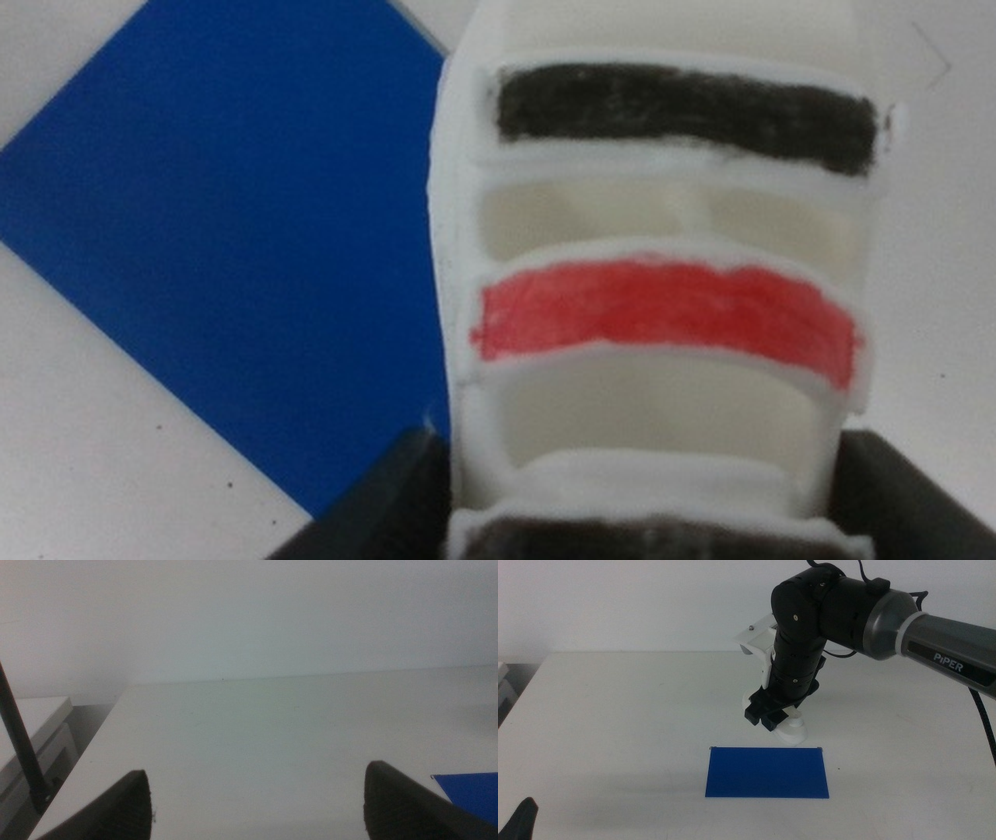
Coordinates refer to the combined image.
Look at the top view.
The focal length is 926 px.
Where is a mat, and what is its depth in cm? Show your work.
Location: (236, 231)
Edge pixels: (111, 39), (440, 361)
Span in pixels = √((440 − 111)² + (361 − 39)²) = 460 px
Real span ≈ 10.4 cm
Distance = focal length × real span / span in pixels = 926 × 10.4 / 460 = 20.9 cm
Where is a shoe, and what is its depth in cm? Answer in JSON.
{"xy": [663, 189], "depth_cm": 8.9}
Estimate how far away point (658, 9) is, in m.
0.099
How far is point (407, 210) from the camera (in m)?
0.218
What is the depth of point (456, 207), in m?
0.092
